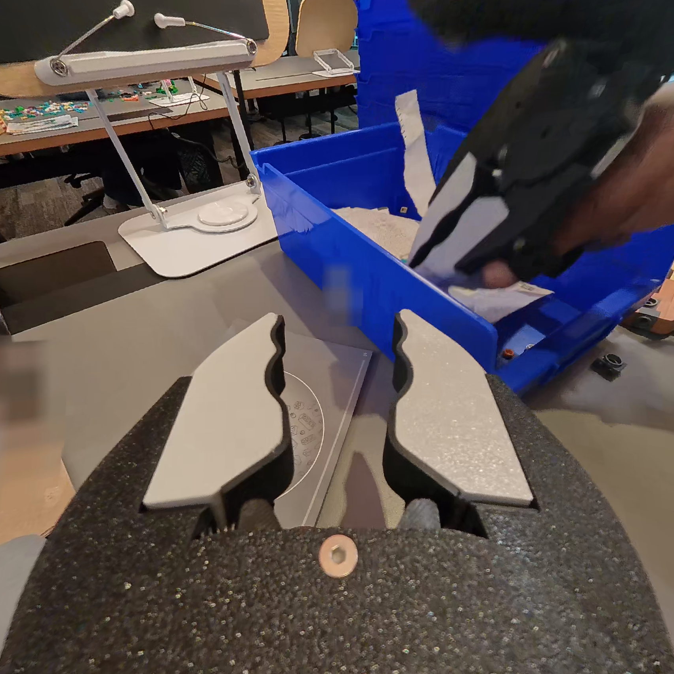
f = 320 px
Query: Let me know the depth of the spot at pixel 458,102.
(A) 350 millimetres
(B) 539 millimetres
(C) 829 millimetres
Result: A
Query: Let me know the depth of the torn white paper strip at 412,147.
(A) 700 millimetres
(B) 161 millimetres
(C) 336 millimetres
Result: C
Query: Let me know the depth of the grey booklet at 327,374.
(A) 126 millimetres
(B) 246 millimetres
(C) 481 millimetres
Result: B
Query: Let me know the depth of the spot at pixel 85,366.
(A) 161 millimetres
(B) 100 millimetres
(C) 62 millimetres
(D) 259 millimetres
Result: D
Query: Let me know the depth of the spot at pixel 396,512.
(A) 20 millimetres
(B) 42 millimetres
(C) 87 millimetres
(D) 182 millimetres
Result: D
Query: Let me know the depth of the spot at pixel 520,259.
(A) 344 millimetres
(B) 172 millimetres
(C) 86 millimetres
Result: B
